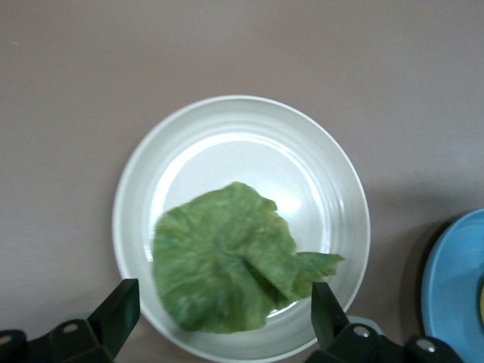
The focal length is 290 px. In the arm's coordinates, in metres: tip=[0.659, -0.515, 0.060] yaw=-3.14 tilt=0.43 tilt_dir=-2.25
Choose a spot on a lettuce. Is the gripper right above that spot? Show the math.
Lettuce: at (222, 261)
Where the gripper would land: (210, 287)
Offset right in the image ≈ 0.008 m
Offset up in the image ≈ 0.018 m
Image right, in the arm's axes = (cos(yaw), sin(yaw)) = (cos(-3.14), sin(-3.14)) = (-1.000, -0.002)
Image up, in the arm's axes = (-sin(yaw), cos(yaw)) = (0.002, -1.000)
Move = offset right × image right + offset up × image up = 0.008 × (-1.000, -0.002) + 0.018 × (0.002, -1.000) = (-0.008, -0.018) m
New position = tip + move = (0.659, -0.515) + (-0.008, -0.018) = (0.651, -0.533) m
Distance to move = √((-0.008)² + (-0.018)²) = 0.01970 m
Lined up (within 0.02 m)? 0.01970 < 0.02, so yes
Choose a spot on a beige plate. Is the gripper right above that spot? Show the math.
Beige plate: at (228, 135)
Where the gripper would land: (210, 287)
Offset right in the image ≈ 0.013 m
Offset up in the image ≈ 0.119 m
Image right, in the arm's axes = (cos(yaw), sin(yaw)) = (cos(-3.14), sin(-3.14)) = (-1.000, -0.002)
Image up, in the arm's axes = (-sin(yaw), cos(yaw)) = (0.002, -1.000)
Move = offset right × image right + offset up × image up = 0.013 × (-1.000, -0.002) + 0.119 × (0.002, -1.000) = (-0.013, -0.119) m
New position = tip + move = (0.659, -0.515) + (-0.013, -0.119) = (0.646, -0.634) m
Distance to move = √((-0.013)² + (-0.119)²) = 0.120 m
Lined up (within 0.02 m)? 0.120 ≥ 0.02, so no
